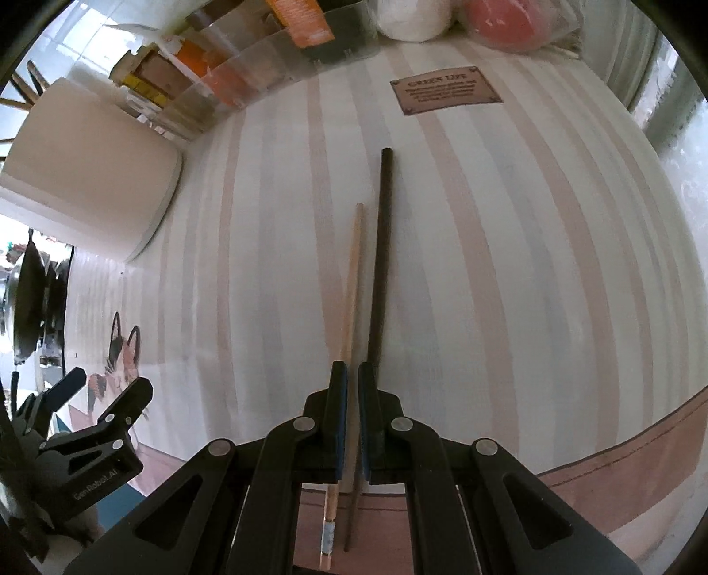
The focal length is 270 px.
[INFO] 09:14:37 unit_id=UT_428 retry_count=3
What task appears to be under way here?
The gripper seems to be picking up or arranging thin sticks on a table.
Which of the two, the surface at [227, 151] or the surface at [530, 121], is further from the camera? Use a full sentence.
Looking at the surface at [227, 151] and the surface at [530, 121], the one further back is the surface at [227, 151].
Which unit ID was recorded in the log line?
UT_428
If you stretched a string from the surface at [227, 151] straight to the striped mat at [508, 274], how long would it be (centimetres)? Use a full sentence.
The striped mat at [508, 274] lies at a distance from the surface at [227, 151] of about 24.0 cm.
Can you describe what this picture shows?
A black gripper reaches over a striped cloth on which a light stick and a dark stick lie side by side, with a pale round container and a clear bin of small items near the far edge.
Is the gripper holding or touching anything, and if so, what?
Its fingertips are at the two thin sticks, but it isn't clear whether it has gripped either one.
